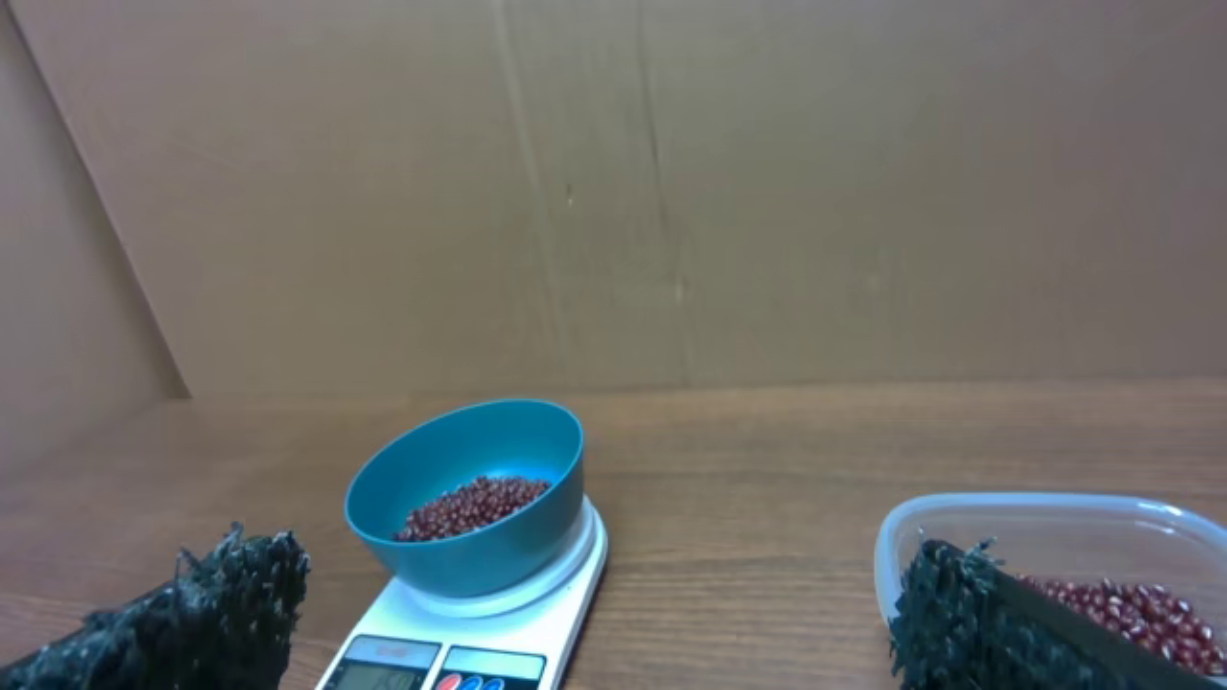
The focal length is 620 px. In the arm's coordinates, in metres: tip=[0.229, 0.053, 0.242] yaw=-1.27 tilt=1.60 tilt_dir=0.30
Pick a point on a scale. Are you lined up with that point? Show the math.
Scale: pixel (547, 604)
Spot straight below the gripper: below the image
Error right in the image ≈ -0.085 m
Error up in the image ≈ 0.231 m
Image right, in the arm's axes = (cos(yaw), sin(yaw)) = (cos(-1.27), sin(-1.27)) = (0.296, -0.955)
Image up, in the arm's axes = (-sin(yaw), cos(yaw)) = (0.955, 0.296)
Move = error right × image right + error up × image up = -0.085 × (0.296, -0.955) + 0.231 × (0.955, 0.296) = (0.195, 0.150) m
Target = tip + move = (0.229, 0.053) + (0.195, 0.150) = (0.424, 0.203) m
Length of the move = √(0.195² + 0.150²) = 0.246 m
Lined up (within 0.02 m)? 0.246 ≥ 0.02, so no
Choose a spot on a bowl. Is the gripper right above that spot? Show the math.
Bowl: pixel (480, 547)
Spot straight below the gripper: below the image
Error right in the image ≈ -0.109 m
Error up in the image ≈ 0.215 m
Image right, in the arm's axes = (cos(yaw), sin(yaw)) = (cos(-1.27), sin(-1.27)) = (0.296, -0.955)
Image up, in the arm's axes = (-sin(yaw), cos(yaw)) = (0.955, 0.296)
Move = error right × image right + error up × image up = -0.109 × (0.296, -0.955) + 0.215 × (0.955, 0.296) = (0.173, 0.168) m
Target = tip + move = (0.229, 0.053) + (0.173, 0.168) = (0.402, 0.221) m
Length of the move = √(0.173² + 0.168²) = 0.241 m
Lined up (within 0.02 m)? 0.241 ≥ 0.02, so no
